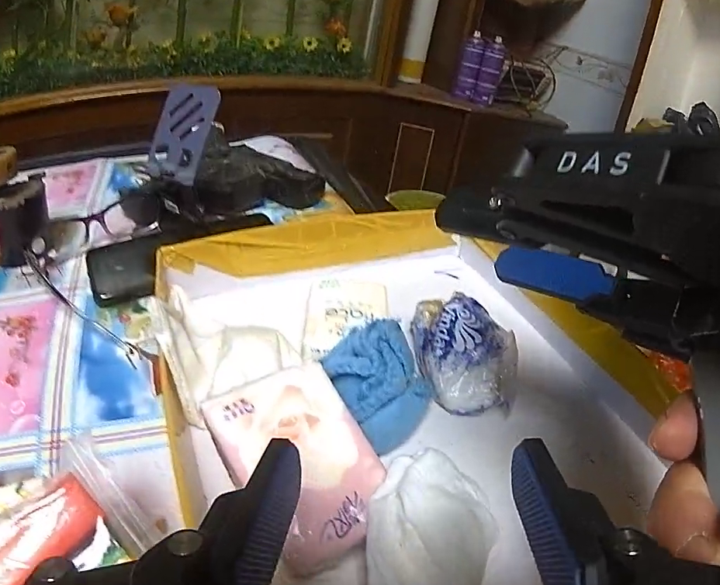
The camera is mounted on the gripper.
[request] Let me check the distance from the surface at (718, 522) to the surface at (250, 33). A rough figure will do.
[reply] 56 in
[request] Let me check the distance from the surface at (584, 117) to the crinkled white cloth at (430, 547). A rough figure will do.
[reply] 61 in
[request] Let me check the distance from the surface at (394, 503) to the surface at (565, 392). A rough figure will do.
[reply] 6 in
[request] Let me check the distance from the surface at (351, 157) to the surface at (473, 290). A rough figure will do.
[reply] 46 in
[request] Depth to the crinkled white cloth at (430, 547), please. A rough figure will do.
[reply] 6 in
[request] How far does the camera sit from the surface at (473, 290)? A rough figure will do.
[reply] 13 in
